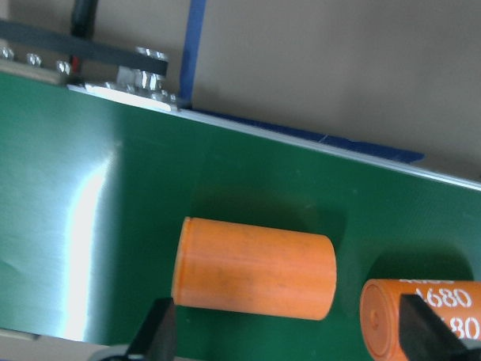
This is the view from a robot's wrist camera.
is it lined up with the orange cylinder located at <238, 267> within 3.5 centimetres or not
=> yes
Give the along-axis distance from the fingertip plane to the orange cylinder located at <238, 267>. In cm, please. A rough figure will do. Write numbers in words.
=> four centimetres
